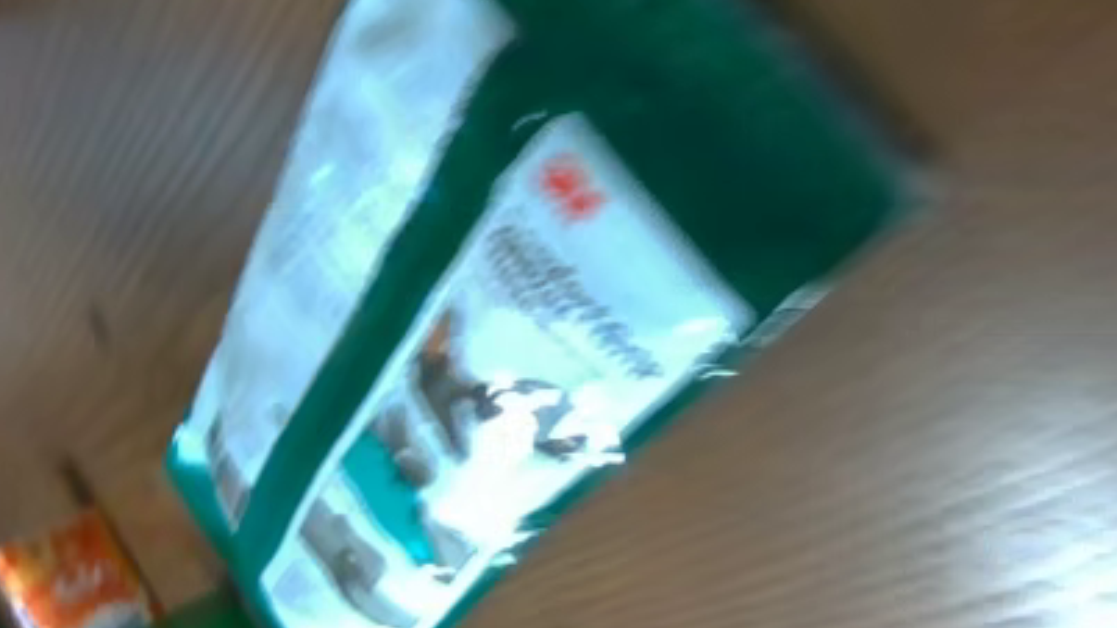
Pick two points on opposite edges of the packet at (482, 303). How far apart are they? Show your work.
Actual size ≈ 12.4 cm
Endpoints: (306, 115), (623, 454)
Size in pixels = √((623 - 306)² + (454 - 115)²) = 464 px
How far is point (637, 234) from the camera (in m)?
0.194
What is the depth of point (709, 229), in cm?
18.6
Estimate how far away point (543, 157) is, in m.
0.199
